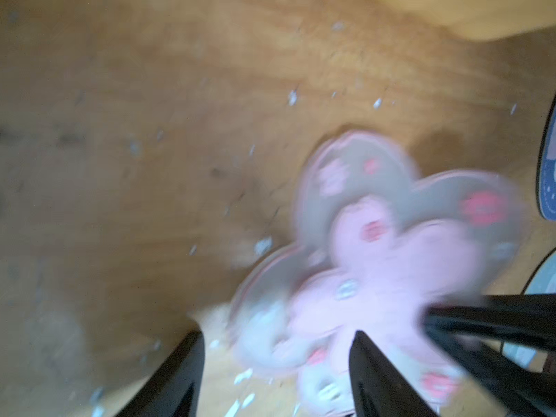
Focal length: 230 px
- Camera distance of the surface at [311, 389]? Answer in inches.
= 5.2
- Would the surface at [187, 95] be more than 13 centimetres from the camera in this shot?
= no
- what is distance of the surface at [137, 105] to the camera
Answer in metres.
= 0.066
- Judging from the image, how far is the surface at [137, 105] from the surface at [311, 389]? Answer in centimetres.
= 15.3
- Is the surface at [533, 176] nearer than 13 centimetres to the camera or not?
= no
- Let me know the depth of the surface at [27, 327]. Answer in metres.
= 0.064
